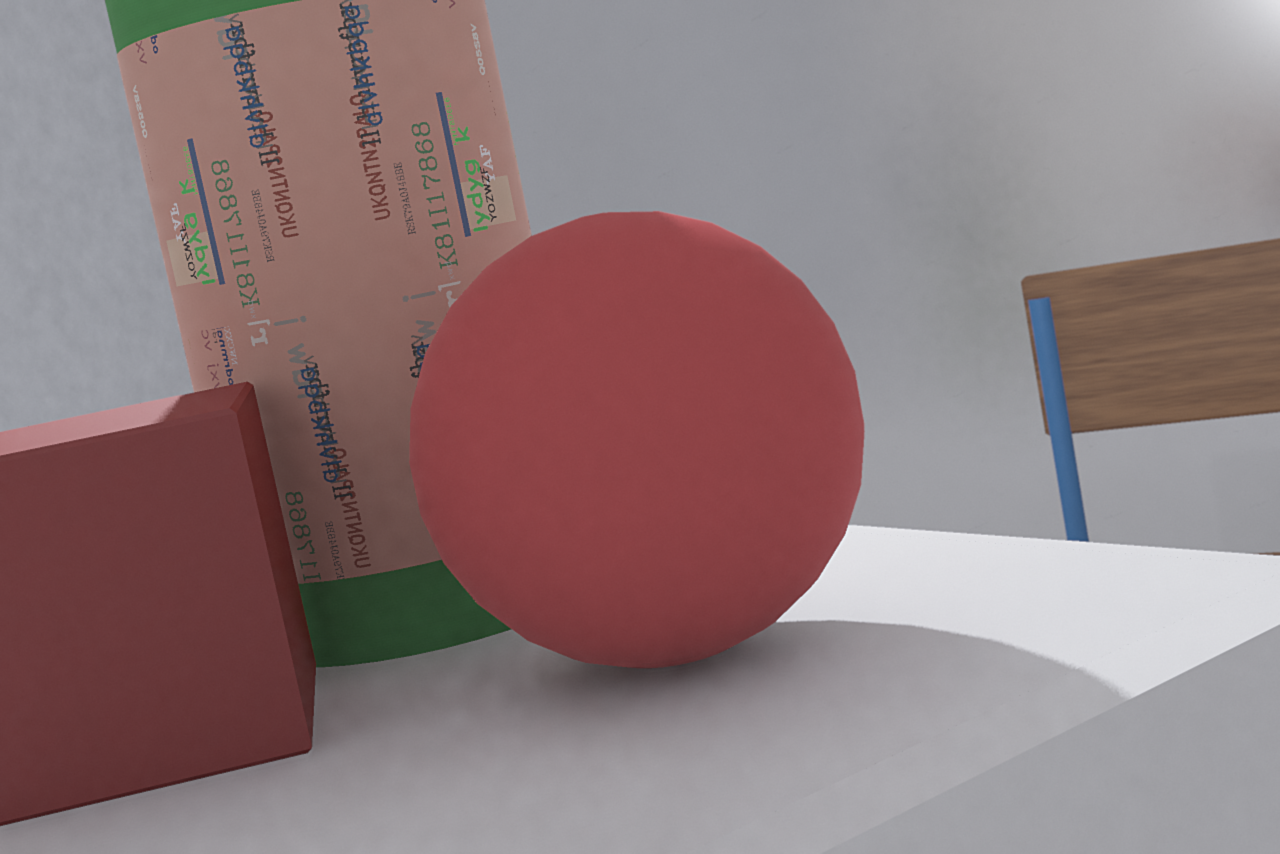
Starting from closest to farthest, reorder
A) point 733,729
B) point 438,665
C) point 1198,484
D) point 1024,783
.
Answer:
1. point 1024,783
2. point 733,729
3. point 438,665
4. point 1198,484

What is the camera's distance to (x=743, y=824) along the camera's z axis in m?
0.187

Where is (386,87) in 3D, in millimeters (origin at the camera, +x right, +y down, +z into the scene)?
(-41, -56, 282)

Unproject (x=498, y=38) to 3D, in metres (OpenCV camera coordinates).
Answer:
(-0.341, -0.937, 4.155)

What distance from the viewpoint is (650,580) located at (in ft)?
0.742

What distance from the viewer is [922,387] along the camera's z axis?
12.650 feet

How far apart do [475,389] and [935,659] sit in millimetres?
72

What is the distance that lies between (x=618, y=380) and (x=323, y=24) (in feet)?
0.309

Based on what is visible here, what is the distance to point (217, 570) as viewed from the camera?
24.0 cm

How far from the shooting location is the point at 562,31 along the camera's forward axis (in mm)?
4074

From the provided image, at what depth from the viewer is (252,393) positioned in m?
0.280

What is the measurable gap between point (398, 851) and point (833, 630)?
82mm

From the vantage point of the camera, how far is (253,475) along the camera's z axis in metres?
0.245

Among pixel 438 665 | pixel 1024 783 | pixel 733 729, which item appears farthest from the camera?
pixel 438 665

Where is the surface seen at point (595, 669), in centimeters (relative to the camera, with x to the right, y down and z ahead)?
(-0.7, 3.7, 26.0)

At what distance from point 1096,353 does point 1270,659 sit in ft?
6.710

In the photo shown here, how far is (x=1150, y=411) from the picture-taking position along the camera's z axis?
218.0 centimetres

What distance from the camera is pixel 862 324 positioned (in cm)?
388.9

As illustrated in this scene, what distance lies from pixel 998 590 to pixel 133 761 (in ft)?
0.421

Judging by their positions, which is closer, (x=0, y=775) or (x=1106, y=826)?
(x=1106, y=826)

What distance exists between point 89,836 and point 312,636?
0.234 feet

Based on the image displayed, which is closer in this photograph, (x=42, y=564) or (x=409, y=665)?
(x=42, y=564)
